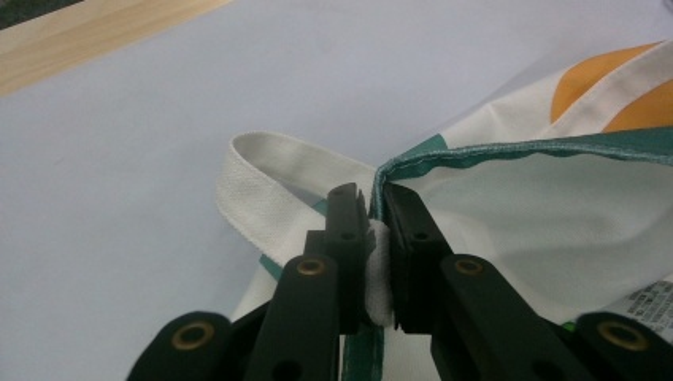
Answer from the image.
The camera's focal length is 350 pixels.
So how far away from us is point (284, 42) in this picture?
It's 228 mm away.
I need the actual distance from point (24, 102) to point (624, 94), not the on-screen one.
Estimated: 347 mm.
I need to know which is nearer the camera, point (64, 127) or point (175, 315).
Point (175, 315) is closer.
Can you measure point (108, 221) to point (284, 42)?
152 mm or so.
